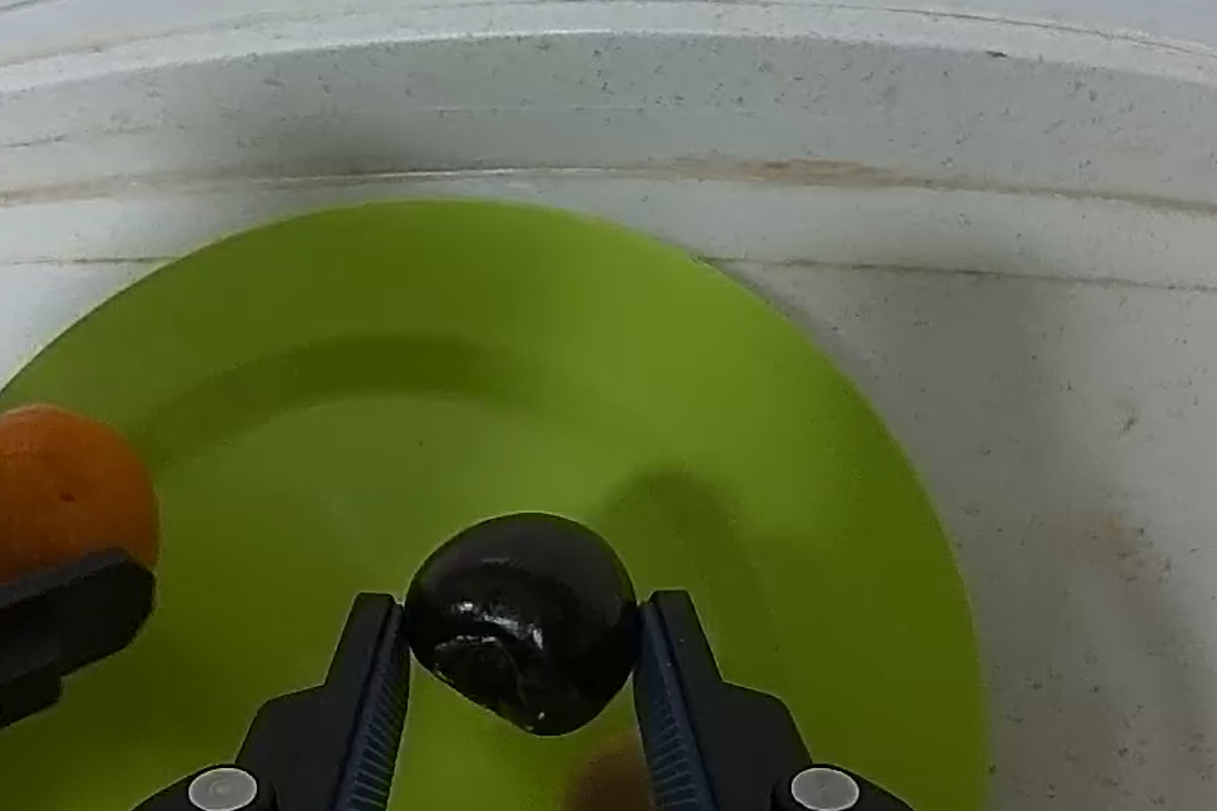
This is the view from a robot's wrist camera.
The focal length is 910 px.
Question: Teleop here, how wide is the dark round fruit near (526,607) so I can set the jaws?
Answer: 1in

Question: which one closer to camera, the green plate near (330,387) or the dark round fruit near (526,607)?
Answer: the dark round fruit

